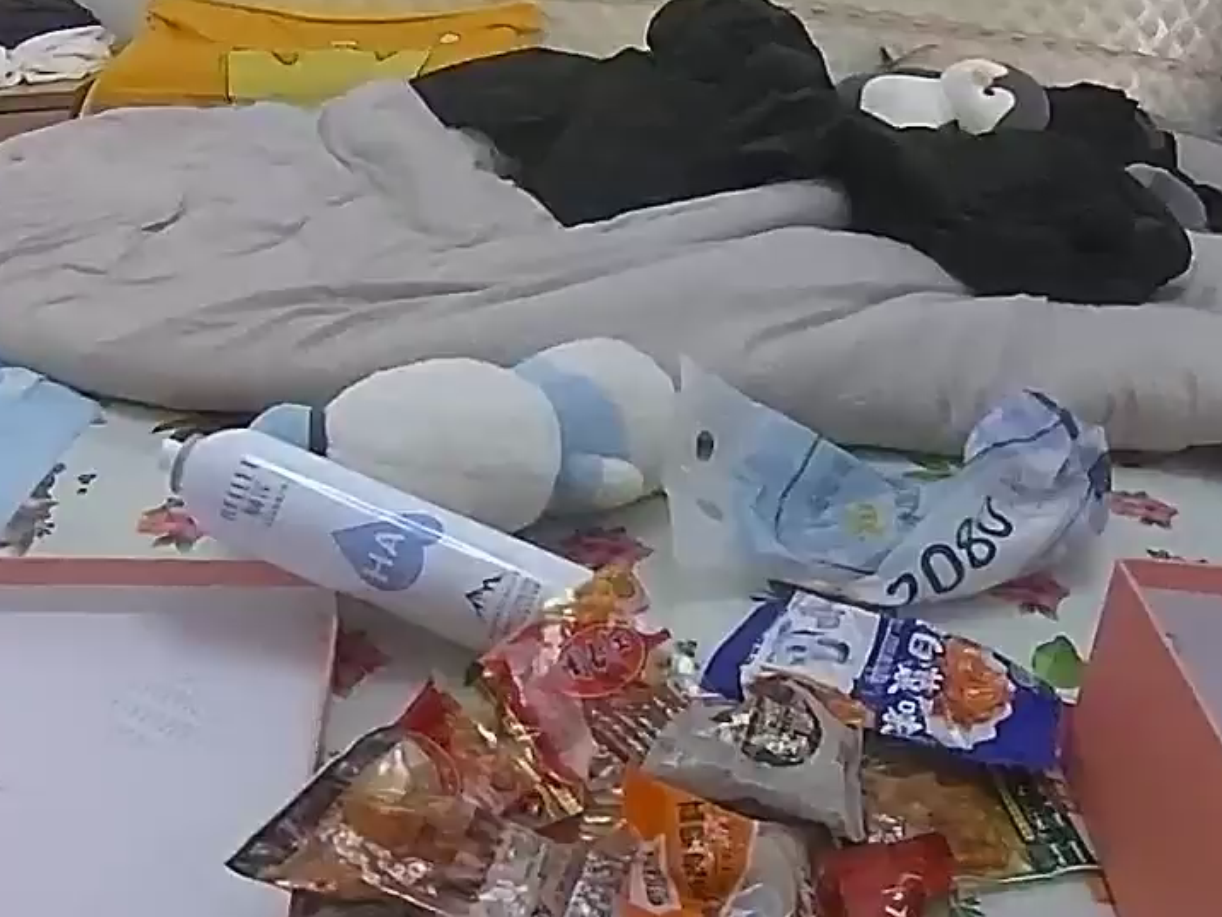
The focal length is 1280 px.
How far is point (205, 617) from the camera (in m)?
0.641
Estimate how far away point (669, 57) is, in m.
1.294
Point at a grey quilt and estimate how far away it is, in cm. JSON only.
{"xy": [232, 253], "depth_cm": 100.0}
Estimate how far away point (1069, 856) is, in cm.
57.1
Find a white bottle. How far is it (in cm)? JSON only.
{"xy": [270, 501], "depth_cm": 59.2}
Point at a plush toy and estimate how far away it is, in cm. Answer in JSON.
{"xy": [564, 431], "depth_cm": 70.6}
